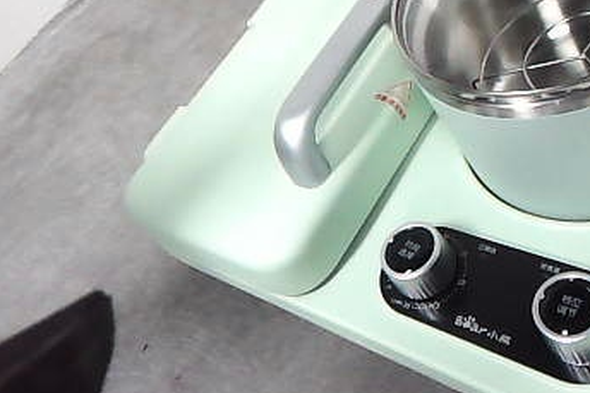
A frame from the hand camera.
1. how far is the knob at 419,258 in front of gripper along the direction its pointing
I'd say 21.7 cm.
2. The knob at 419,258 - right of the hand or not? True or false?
True
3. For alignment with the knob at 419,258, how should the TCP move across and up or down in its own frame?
The gripper should go 1.8 cm right and 11.9 cm down.
